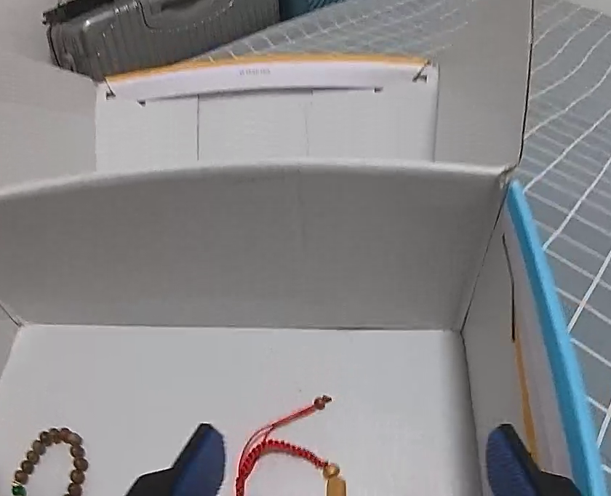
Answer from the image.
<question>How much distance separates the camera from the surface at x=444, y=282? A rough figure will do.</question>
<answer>0.23 m</answer>
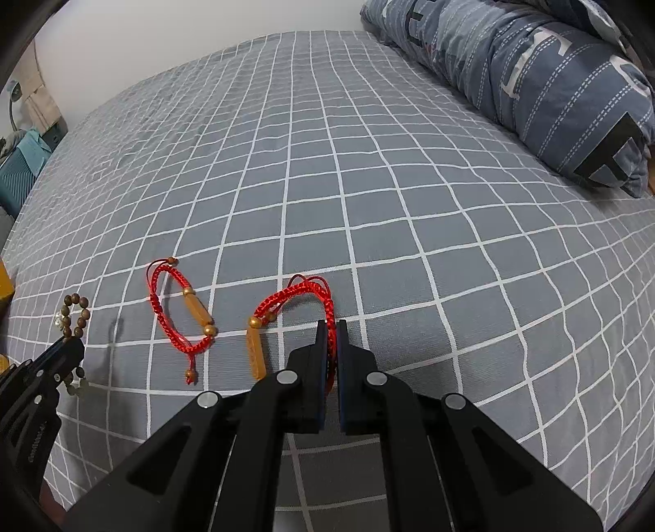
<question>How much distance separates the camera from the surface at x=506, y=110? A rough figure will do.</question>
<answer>0.27 m</answer>
